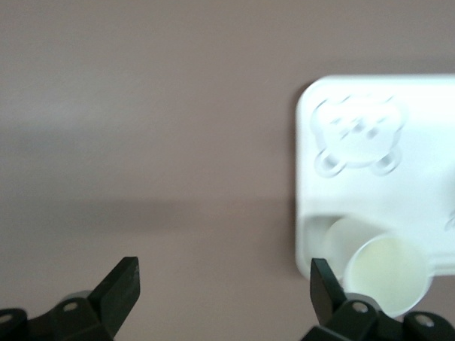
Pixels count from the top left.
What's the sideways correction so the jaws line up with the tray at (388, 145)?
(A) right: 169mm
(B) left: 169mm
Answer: (A) right: 169mm
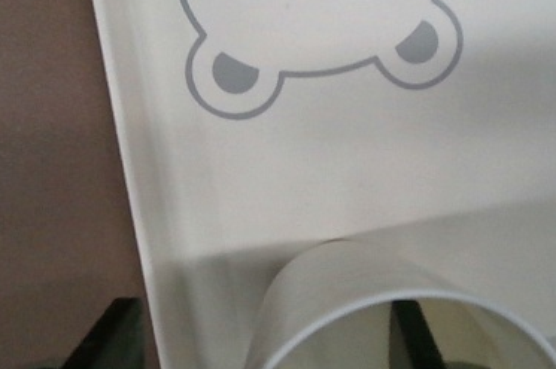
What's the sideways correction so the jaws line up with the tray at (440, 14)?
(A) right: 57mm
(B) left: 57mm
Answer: (A) right: 57mm
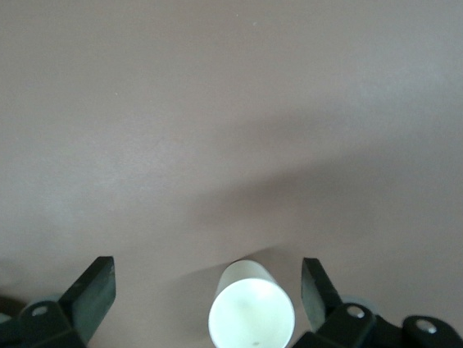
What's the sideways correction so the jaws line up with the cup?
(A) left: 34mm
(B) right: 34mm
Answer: (B) right: 34mm
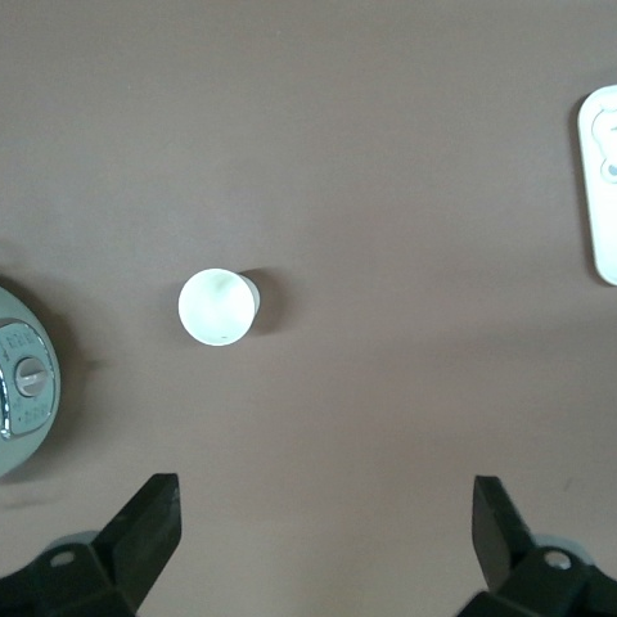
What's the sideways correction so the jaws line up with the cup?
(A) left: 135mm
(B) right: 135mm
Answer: (A) left: 135mm
